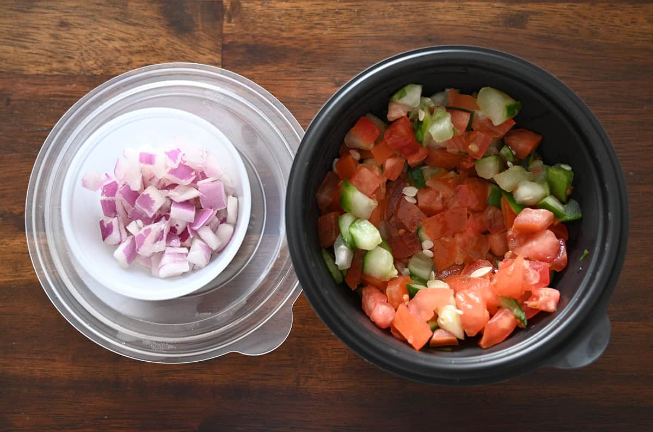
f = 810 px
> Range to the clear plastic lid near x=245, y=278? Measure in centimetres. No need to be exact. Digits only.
36
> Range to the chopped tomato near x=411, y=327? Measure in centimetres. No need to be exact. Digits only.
31
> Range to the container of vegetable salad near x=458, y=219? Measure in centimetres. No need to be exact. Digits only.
33
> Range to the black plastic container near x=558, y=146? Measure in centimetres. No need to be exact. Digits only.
32
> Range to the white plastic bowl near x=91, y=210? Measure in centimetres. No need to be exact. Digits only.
35
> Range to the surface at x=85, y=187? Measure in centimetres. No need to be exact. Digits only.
34
